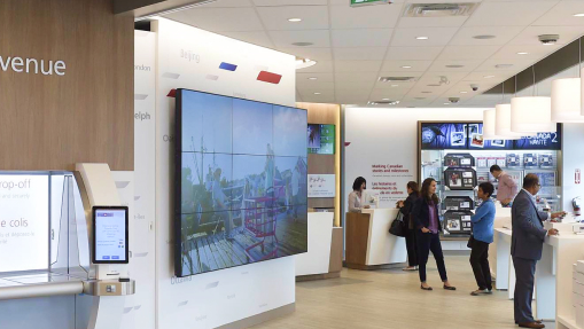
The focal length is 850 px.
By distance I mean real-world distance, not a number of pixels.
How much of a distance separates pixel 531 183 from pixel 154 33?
4.21 m

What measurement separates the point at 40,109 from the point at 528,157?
13.0m

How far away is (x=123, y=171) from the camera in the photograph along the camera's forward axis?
6.67 m

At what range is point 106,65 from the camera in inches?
259

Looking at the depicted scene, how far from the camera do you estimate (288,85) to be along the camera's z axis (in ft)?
30.7

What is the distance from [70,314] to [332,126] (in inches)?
345

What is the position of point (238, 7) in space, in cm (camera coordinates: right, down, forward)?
(-43, -123, 666)

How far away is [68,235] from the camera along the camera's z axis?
633cm

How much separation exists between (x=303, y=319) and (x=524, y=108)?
3.77m

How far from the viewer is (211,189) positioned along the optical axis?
7.54 metres

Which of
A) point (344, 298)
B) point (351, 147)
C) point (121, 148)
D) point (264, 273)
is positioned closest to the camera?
point (121, 148)

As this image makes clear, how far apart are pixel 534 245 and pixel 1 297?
520 cm

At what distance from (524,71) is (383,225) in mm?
3387

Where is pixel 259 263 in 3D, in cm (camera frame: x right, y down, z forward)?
(-33, 101, 863)

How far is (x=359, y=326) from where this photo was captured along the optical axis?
8.62 meters

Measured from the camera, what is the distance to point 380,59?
9722 mm

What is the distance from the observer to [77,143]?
635cm

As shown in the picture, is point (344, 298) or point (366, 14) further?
point (344, 298)

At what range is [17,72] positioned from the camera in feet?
19.8

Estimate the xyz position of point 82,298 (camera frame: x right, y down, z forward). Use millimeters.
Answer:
(-1587, 1014, 6296)

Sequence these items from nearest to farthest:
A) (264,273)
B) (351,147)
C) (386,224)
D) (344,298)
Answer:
(264,273)
(344,298)
(386,224)
(351,147)

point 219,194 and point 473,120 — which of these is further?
point 473,120

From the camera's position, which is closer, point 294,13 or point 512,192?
point 294,13
